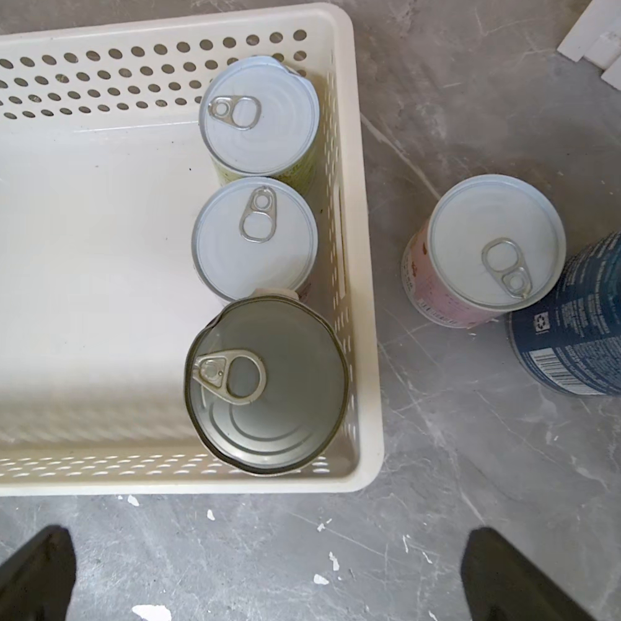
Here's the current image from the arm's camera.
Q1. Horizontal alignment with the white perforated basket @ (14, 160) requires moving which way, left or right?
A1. left

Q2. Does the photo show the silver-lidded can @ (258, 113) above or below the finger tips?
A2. above

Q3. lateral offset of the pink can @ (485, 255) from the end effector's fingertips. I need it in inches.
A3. right: 5.0 inches

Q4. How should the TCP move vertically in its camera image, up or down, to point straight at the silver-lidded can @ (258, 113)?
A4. up

